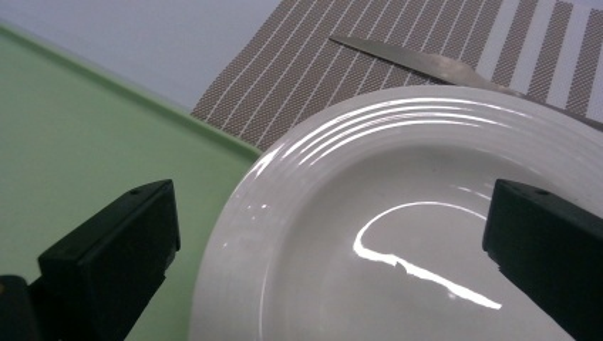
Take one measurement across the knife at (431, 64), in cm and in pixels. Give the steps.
True size ≈ 11.8 cm
Endpoints: (348, 37), (521, 94)
Size in pixels = sqrt((521 - 348)^2 + (94 - 37)^2) = 182 px
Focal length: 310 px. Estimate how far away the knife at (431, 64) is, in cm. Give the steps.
Distance from the camera = focal length * true size / size in pixels = 310 * 11.8 / 182 = 20.1 cm
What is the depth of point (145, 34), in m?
0.23
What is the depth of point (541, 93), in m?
0.19
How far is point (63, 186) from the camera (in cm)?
18.5
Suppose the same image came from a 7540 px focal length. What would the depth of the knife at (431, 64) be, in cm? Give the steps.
Distance from the camera = focal length * true size / size in pixels = 7540 * 11.8 / 182 = 488.9 cm
